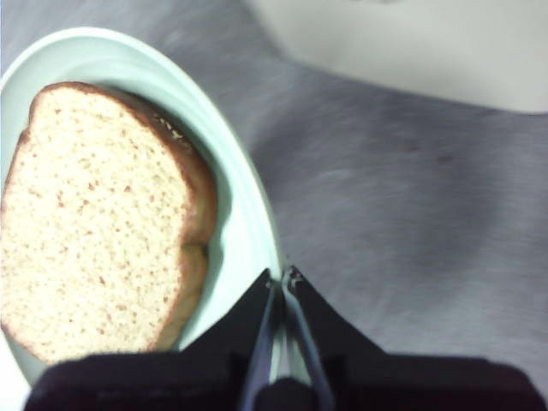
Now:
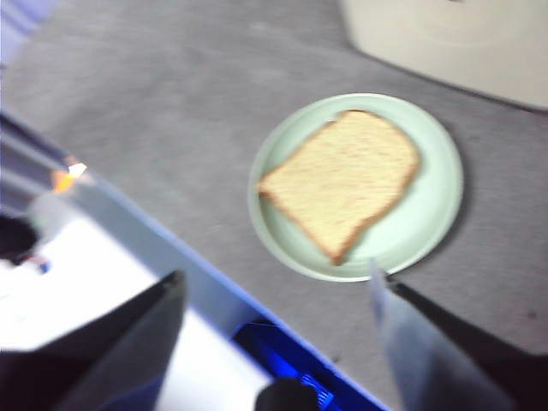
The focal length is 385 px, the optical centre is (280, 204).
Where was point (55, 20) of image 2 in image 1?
out of view
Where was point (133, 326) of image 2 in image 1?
on the gripper
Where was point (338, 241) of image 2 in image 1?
hidden
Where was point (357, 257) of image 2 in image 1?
hidden
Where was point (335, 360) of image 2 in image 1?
out of view
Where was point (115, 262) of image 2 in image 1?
hidden
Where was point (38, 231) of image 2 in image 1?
out of view
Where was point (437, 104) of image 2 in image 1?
[394, 116]
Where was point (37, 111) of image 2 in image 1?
out of view
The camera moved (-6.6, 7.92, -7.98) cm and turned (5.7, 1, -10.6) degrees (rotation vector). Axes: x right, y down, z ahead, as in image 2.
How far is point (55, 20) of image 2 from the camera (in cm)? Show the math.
In image 1: out of view, so can't triangulate
Estimated depth ≈ 69.9 cm
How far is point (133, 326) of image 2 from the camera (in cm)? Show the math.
In image 1: it moves with the camera, so can't triangulate
Estimated depth ≈ 8.9 cm
